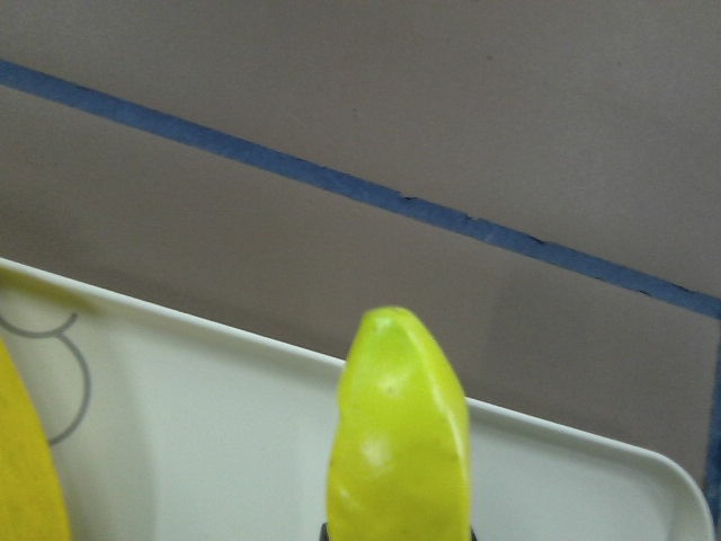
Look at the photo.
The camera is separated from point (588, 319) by 0.215 m.
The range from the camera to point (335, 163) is 0.210 m.
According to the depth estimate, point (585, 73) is 0.229 m from the camera.
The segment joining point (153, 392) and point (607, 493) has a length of 0.174 m.
